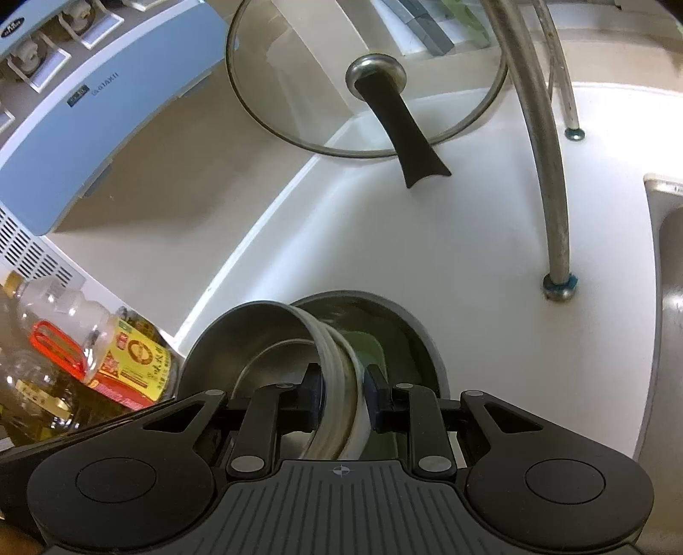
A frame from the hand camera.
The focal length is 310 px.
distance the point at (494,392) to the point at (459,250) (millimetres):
143
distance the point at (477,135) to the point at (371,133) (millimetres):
184
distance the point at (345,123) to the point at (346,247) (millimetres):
269
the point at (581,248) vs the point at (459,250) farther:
point at (459,250)
